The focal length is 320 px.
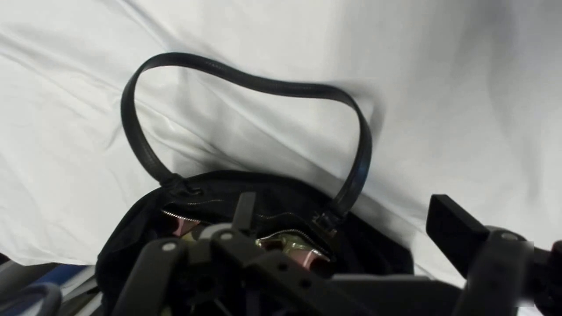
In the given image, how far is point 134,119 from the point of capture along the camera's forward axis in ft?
0.817

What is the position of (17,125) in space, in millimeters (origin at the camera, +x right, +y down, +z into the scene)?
(-378, -49, 461)

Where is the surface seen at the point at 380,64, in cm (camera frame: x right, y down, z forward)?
(8.3, -8.2, 27.5)

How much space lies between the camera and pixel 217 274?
0.372 ft

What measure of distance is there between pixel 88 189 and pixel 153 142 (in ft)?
0.559

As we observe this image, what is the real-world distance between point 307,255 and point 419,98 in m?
0.172

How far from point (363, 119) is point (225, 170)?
0.504 ft

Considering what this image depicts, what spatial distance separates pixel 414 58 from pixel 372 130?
7.2 cm

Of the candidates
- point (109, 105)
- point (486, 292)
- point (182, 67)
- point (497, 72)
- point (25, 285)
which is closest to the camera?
point (486, 292)

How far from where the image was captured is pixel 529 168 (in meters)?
0.277

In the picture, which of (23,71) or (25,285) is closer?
(23,71)

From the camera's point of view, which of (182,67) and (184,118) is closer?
(182,67)

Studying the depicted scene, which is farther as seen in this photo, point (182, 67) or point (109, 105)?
point (109, 105)

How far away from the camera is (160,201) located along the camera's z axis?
0.295m

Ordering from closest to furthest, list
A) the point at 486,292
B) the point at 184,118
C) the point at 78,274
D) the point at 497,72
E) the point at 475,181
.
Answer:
the point at 486,292, the point at 497,72, the point at 475,181, the point at 184,118, the point at 78,274

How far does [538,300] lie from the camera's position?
0.115 m

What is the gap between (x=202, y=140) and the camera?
0.363 metres

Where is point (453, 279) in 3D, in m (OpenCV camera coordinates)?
(0.185, 0.129, 0.349)

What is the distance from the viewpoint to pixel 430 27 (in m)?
0.250

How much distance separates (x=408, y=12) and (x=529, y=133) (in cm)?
14.1

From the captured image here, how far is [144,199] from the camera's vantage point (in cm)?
32.9

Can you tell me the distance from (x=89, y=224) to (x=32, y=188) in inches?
4.36

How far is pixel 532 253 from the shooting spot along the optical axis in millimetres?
113
